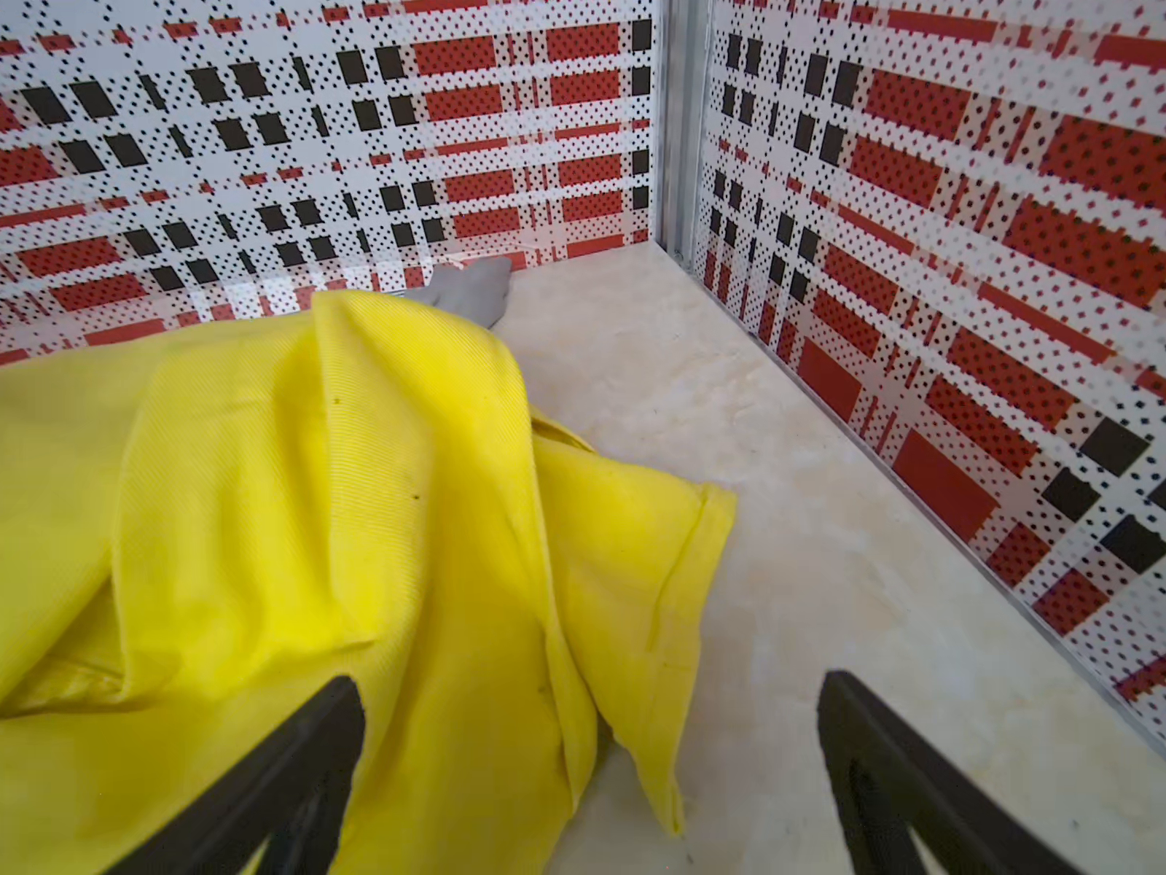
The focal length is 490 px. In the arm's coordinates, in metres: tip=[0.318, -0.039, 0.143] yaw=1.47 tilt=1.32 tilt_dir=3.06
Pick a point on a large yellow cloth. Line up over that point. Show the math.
Large yellow cloth: pixel (201, 518)
Where the gripper would land: (610, 860)
Offset right in the image ≈ -0.129 m
Offset up in the image ≈ 0.065 m
Image right, in the arm's axes = (cos(yaw), sin(yaw)) = (cos(1.47), sin(1.47)) = (0.101, 0.995)
Image up, in the arm's axes = (-sin(yaw), cos(yaw)) = (-0.995, 0.101)
Move = offset right * image right + offset up * image up = -0.129 * (0.101, 0.995) + 0.065 * (-0.995, 0.101) = (-0.078, -0.122) m
New position = tip + move = (0.318, -0.039) + (-0.078, -0.122) = (0.240, -0.161) m
Distance to move = sqrt((-0.078)^2 + (-0.122)^2) = 0.145 m
Already lined up (within 0.02 m)? 0.145 >= 0.02, so no
